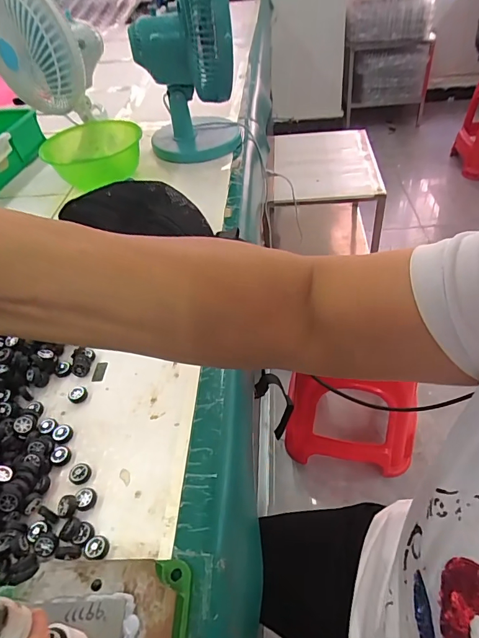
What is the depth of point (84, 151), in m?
0.782
